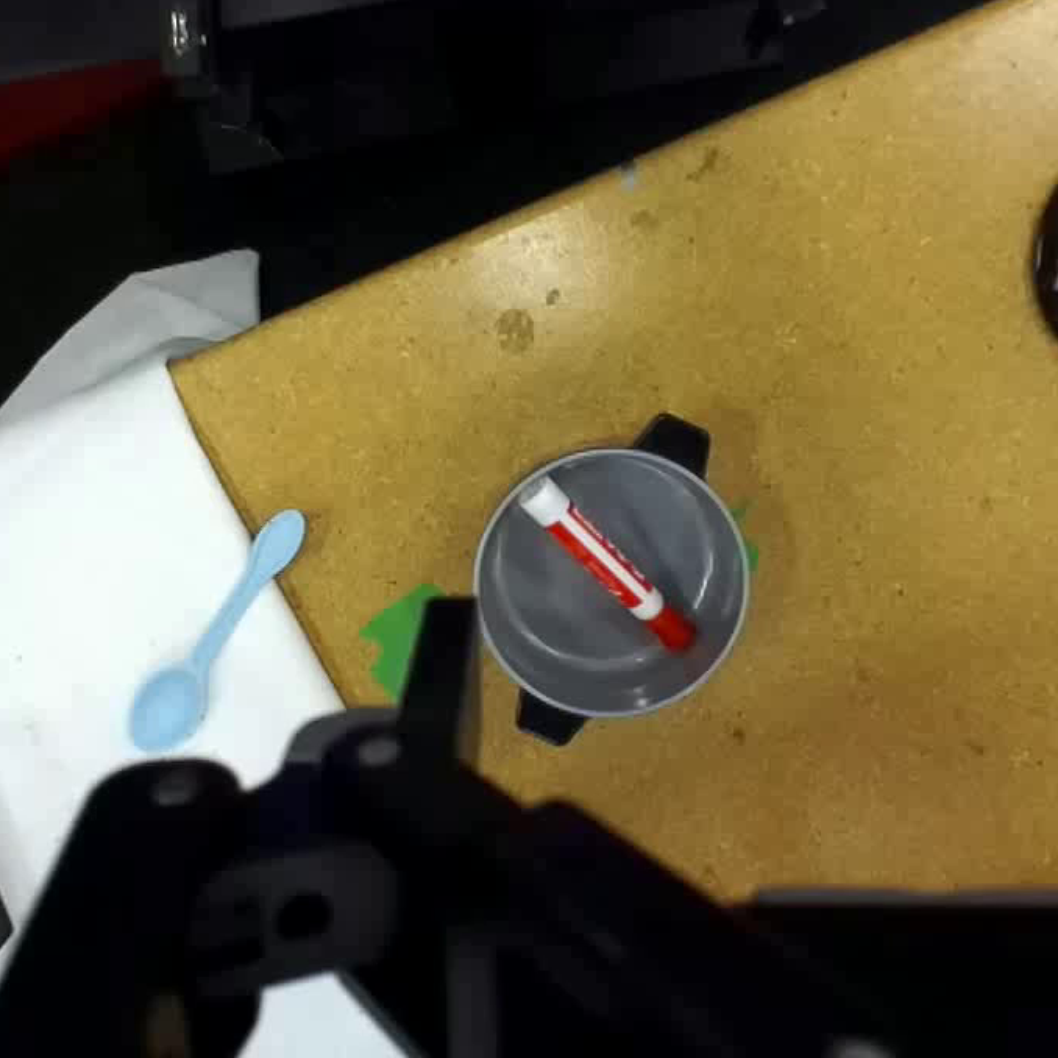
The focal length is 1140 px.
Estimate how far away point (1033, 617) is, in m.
0.587
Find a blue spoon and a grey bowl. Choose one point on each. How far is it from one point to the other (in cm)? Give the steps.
Blue spoon: pixel (170, 704), depth ≈ 57.1 cm
Grey bowl: pixel (579, 654), depth ≈ 57.7 cm
Difference across the image ≈ 20.5 cm
Depth difference = 57.7 − 57.1 = 0.6 cm
Straight-line distance = √(difference across the image² + depth difference²) = √(20.5² + 0.6²) = 20.5 cm
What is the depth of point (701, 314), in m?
0.554
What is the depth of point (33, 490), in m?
0.557
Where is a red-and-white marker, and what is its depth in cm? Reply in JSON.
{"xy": [545, 501], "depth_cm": 50.6}
